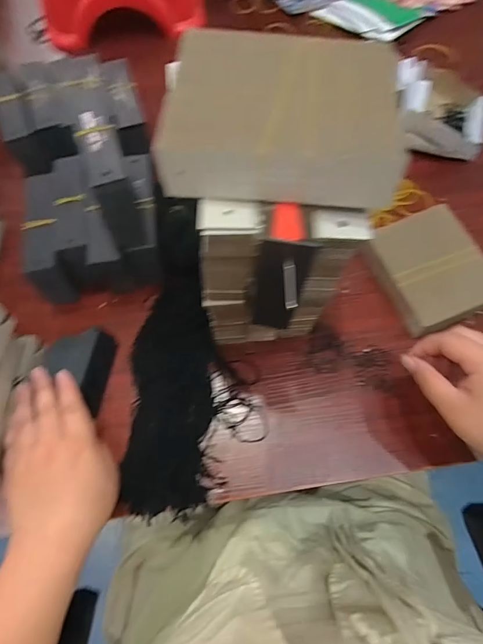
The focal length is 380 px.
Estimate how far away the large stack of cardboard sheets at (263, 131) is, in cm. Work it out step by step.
Endpoints: (153, 134), (403, 134)
Actual size ≈ 14.1 cm
Size in pixels = 403 - 153 = 250 px
Depth = focal length · actual size / size in pixels = 380 · 14.1 / 250 = 21.4 cm
